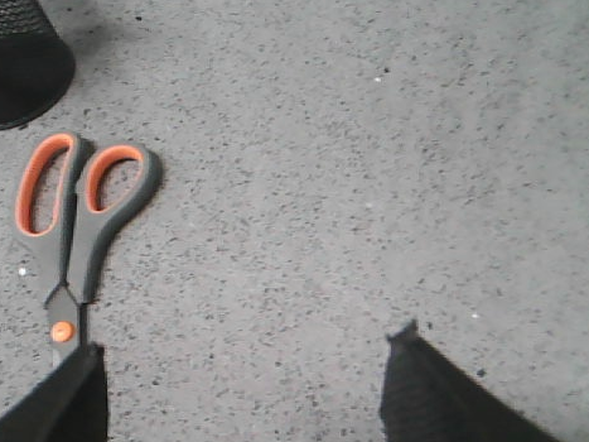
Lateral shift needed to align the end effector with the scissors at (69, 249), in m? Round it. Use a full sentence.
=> To line the gripper up with the scissors at (69, 249), it needs to move 0.09 m left.
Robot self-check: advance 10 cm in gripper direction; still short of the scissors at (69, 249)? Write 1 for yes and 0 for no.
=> 1
